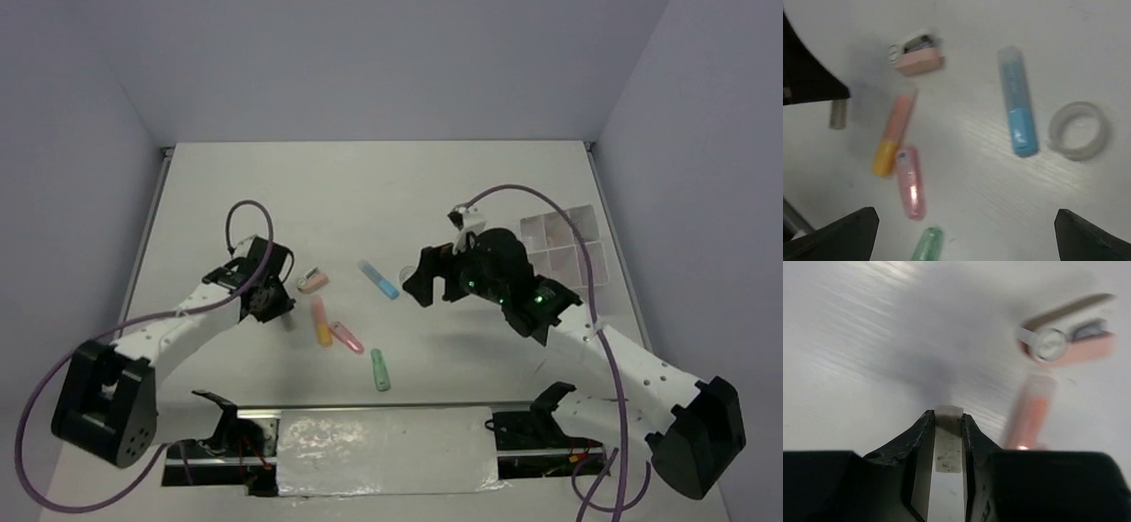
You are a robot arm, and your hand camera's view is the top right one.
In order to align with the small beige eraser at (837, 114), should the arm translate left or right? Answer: Left.
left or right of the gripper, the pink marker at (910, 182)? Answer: Left.
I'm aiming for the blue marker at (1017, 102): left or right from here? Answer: Right.
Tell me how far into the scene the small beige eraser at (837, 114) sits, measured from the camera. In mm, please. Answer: 391 mm.
